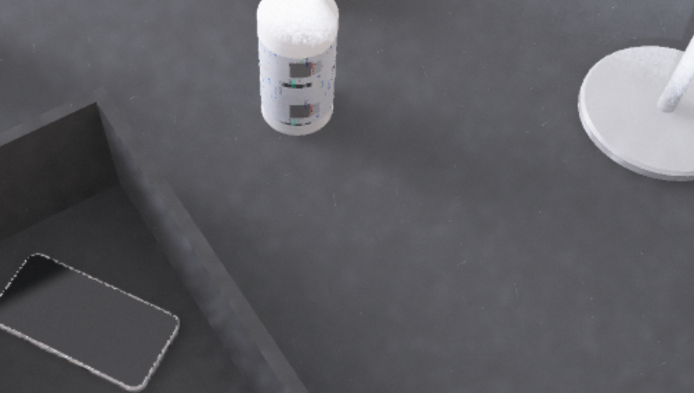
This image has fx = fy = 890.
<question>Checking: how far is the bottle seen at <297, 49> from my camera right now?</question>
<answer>roughly 30.0 in</answer>
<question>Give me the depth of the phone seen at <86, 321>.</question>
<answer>roughly 28.7 in</answer>
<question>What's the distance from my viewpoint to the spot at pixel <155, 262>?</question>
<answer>roughly 30.4 in</answer>
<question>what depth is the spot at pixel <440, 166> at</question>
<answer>roughly 33.4 in</answer>
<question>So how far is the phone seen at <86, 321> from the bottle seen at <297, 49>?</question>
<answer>roughly 11.4 in</answer>
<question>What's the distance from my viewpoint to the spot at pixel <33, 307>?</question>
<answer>roughly 28.8 in</answer>
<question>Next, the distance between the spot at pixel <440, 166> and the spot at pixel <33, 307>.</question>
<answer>roughly 15.3 in</answer>
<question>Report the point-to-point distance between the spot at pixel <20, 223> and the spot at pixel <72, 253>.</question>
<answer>roughly 2.2 in</answer>
